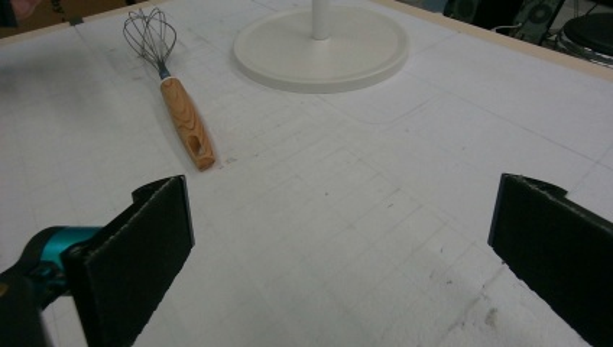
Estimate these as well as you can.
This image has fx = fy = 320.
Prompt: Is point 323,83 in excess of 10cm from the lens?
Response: yes

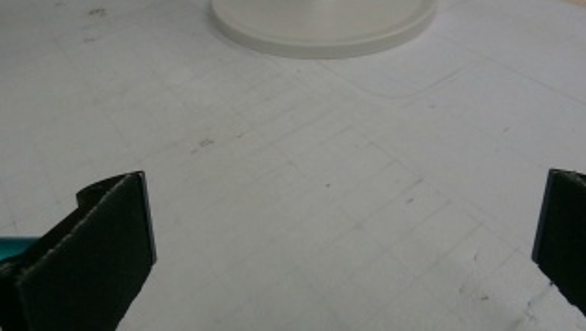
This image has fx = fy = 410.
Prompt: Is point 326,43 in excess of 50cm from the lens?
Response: no

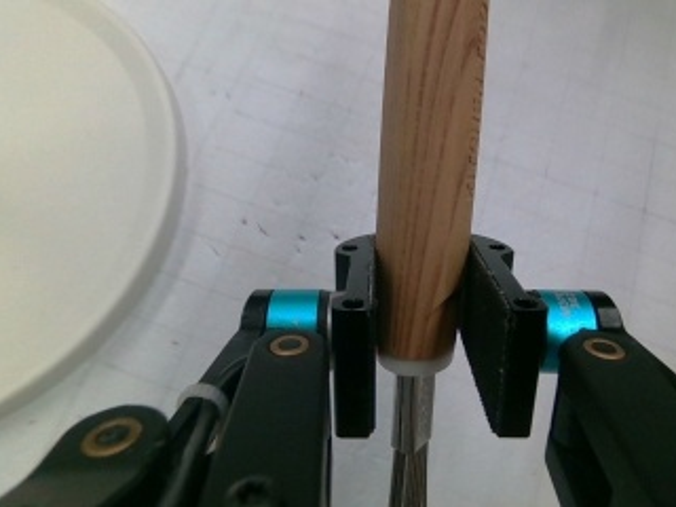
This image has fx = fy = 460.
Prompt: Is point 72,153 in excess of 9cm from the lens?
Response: yes

